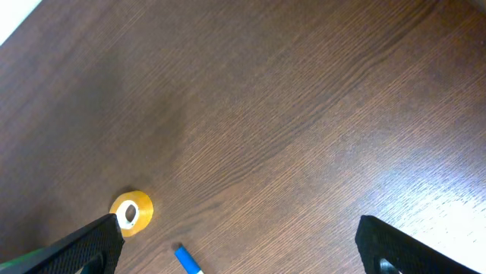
Prompt: Taking the yellow tape roll as zero, is the gripper's sideways error toward the camera's left or right? Answer in JSON.
Response: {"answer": "right"}

Prompt: Could the gripper sweep through the whole left half of the photo and hit the yellow tape roll? Answer in JSON.
Response: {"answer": "yes"}

